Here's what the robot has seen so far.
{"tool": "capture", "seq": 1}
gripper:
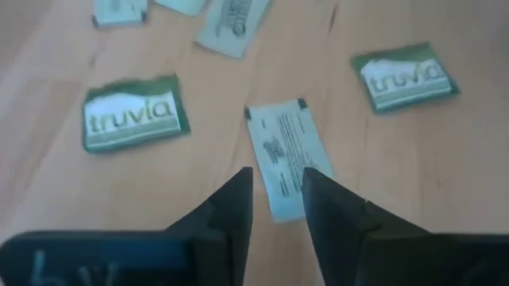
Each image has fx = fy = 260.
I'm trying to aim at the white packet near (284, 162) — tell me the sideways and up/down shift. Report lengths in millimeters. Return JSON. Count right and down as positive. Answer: {"right_mm": 4, "down_mm": -1}
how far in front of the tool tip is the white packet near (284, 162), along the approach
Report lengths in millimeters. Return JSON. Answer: {"estimate_mm": 21}
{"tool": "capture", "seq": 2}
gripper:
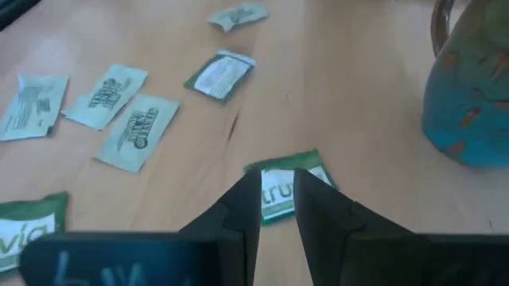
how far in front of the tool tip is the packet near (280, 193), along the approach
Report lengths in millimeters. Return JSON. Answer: {"estimate_mm": 38}
